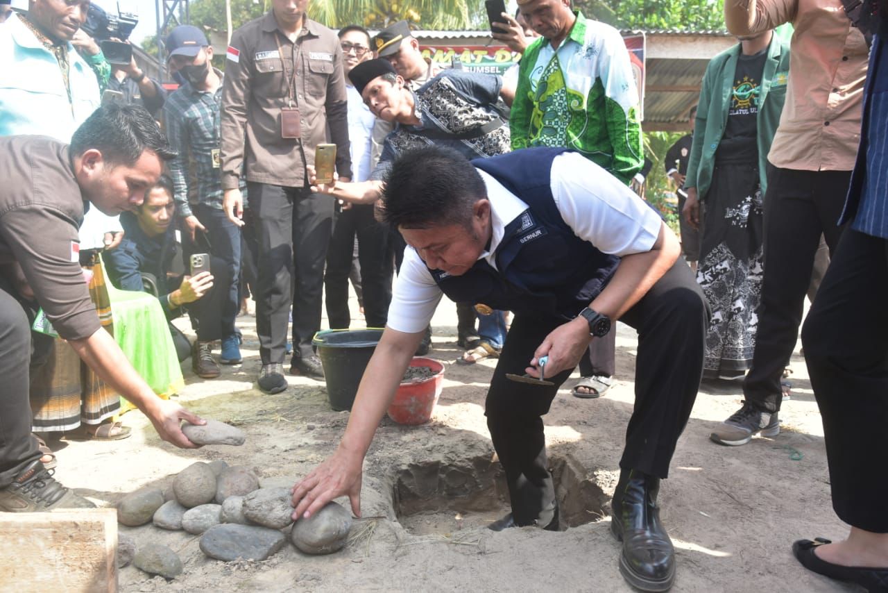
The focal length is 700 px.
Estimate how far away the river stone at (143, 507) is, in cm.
244.5
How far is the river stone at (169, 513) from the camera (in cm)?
243.4
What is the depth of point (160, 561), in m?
2.125
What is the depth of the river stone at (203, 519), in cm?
239.8
